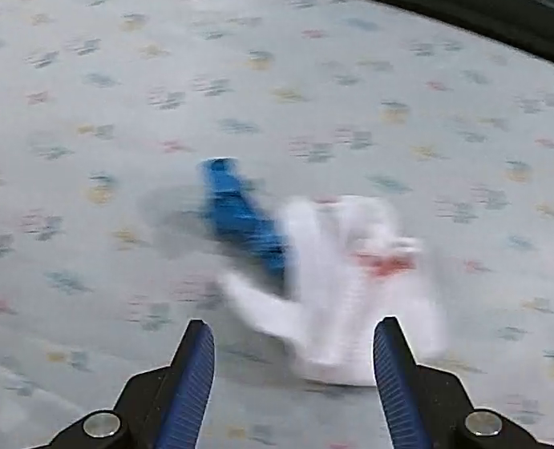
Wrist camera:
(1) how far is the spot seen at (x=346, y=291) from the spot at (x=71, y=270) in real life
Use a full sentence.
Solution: The segment joining the spot at (x=71, y=270) and the spot seen at (x=346, y=291) has a length of 0.144 m.
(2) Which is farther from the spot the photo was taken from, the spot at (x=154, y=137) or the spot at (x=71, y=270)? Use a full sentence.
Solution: Given the spot at (x=154, y=137) and the spot at (x=71, y=270), the farther one from the lens is the spot at (x=154, y=137).
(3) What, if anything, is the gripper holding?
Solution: The gripper doesn't appear to be holding anything; its fingers are open.
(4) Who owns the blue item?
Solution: Can't tell from the photo.
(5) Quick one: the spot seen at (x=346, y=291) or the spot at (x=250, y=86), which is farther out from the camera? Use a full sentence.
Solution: Comparing the spot at (x=250, y=86) with the spot seen at (x=346, y=291), the object at greater depth is the spot at (x=250, y=86).
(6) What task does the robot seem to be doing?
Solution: It seems to be reaching down to pick up something from a patterned cloth surface.
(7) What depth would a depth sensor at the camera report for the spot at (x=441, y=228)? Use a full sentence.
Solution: Along the camera's viewing axis, the spot at (x=441, y=228) is 0.290 m out.
